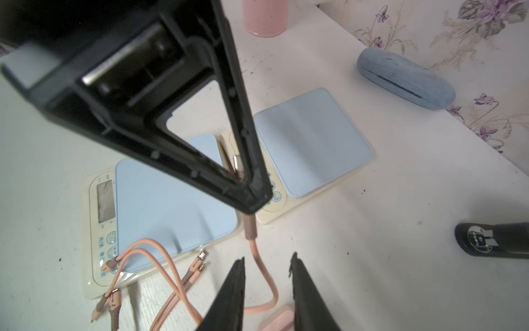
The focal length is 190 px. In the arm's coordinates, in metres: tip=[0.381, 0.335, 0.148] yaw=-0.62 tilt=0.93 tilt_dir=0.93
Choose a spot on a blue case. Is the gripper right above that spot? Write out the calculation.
Blue case: pixel (404, 82)
Where the gripper would land: (264, 266)
Offset right in the picture ≈ 0.221 m
Offset up in the picture ≈ 0.245 m
Picture right, in the arm's axes = (cos(yaw), sin(yaw)) = (cos(-0.62), sin(-0.62)) = (0.814, -0.581)
Picture up, in the arm's axes = (-sin(yaw), cos(yaw)) = (0.581, 0.814)
Move = offset right * picture right + offset up * picture up = 0.221 * (0.814, -0.581) + 0.245 * (0.581, 0.814) = (0.322, 0.071) m
Goal = tip + move = (0.381, 0.335) + (0.322, 0.071) = (0.703, 0.406) m
Distance to move = sqrt(0.322^2 + 0.071^2) = 0.330 m
Lined up (within 0.02 m)? 0.330 >= 0.02, so no
